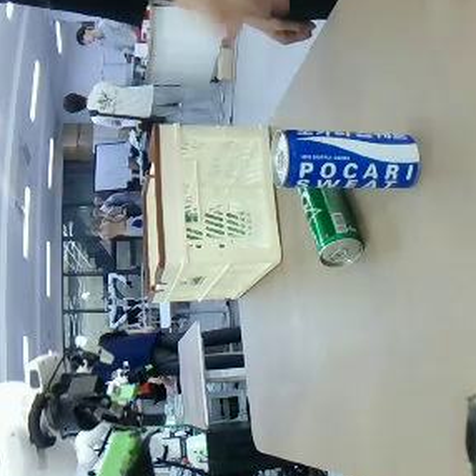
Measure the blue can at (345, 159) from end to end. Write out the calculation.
Physical size: about 13.5 cm
Edge pixels: (274, 158), (419, 162)
Apparent size = sqrt((419 - 274)^2 + (162 - 158)^2) = 145 px
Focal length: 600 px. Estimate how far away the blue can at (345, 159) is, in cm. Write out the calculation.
Depth = focal length * physical size / apparent size = 600 * 13.5 / 145 = 55.9 cm
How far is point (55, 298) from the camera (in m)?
5.052
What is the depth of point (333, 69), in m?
0.780
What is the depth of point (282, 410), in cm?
102.0
